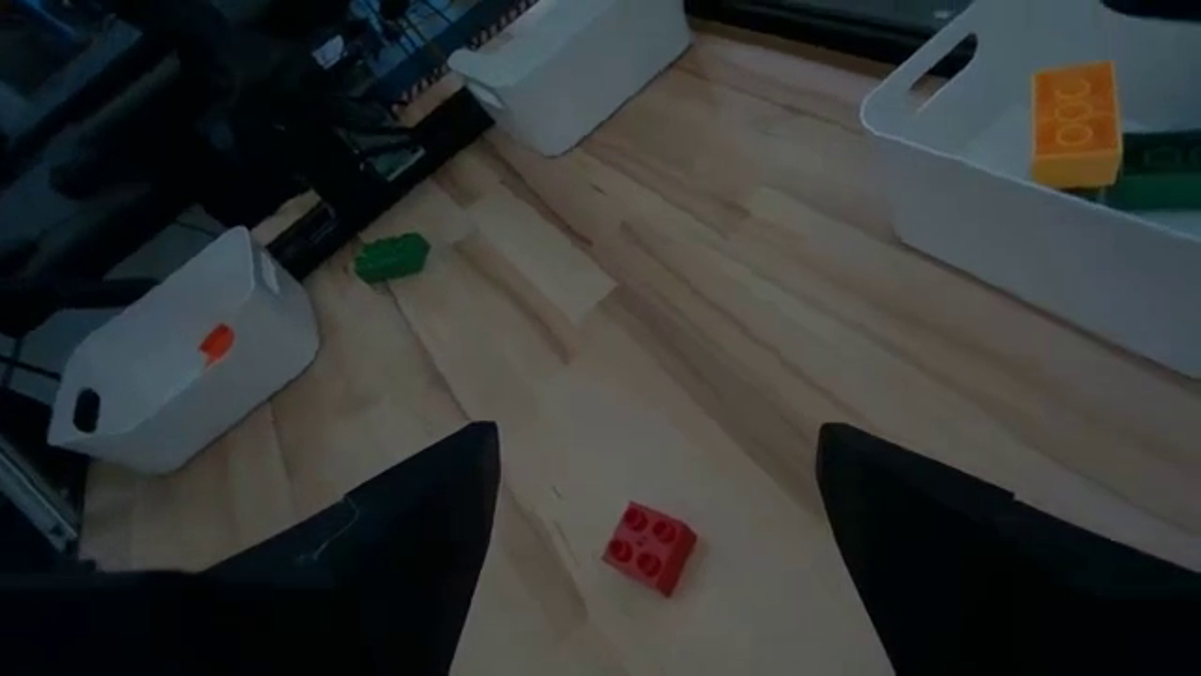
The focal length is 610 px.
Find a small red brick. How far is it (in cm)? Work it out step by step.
Location: (648, 545)
Edge pixels: (614, 529), (685, 564)
Size in the image = √((685 - 614)² + (564 - 529)²) = 79 px
Physical size ≈ 3.7 cm
Distance = focal length × physical size / size in the image = 610 × 3.7 / 79 = 28.6 cm
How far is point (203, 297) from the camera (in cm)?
53.6
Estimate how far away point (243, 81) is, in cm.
49.5
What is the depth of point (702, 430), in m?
0.329
